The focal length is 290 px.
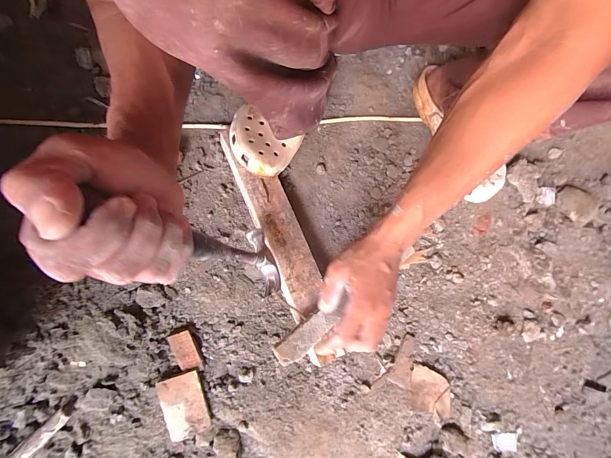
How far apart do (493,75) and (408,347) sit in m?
0.405

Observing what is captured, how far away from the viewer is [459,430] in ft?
1.533

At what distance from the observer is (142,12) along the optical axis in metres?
0.132

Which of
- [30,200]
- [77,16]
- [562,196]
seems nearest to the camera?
[30,200]

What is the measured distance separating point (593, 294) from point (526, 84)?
519 mm

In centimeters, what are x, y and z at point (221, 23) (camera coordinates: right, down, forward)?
(-3.9, -9.5, 13.4)

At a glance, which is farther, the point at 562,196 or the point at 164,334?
the point at 562,196

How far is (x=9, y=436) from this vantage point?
15.92 inches

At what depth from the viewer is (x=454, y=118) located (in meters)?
0.274

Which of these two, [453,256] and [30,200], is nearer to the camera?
[30,200]

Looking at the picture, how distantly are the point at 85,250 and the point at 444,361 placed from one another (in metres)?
0.537

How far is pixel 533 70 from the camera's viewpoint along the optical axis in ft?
0.705

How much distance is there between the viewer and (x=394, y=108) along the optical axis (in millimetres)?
541

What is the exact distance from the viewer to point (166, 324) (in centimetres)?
44.1

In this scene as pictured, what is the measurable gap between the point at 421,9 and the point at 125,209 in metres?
0.380

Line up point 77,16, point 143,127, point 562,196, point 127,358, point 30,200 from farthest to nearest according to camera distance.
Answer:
point 562,196 > point 77,16 > point 127,358 > point 143,127 > point 30,200

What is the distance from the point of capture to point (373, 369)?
0.477 m

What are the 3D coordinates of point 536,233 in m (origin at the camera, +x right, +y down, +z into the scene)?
(0.431, 0.008, 0.538)

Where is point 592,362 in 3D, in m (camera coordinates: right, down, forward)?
(0.495, 0.231, 0.499)

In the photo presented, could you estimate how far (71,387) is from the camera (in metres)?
0.420

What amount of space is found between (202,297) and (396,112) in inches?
18.62

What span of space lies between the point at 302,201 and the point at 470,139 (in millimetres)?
291
